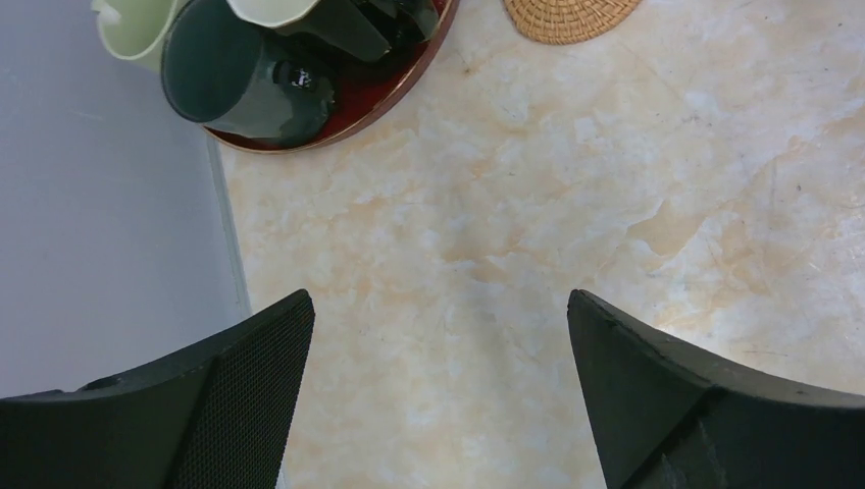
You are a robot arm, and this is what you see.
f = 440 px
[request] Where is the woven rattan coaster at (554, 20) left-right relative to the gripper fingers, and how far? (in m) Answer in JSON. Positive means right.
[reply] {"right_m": 0.075}
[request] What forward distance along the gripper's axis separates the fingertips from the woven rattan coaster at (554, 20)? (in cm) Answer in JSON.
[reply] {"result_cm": 21.9}
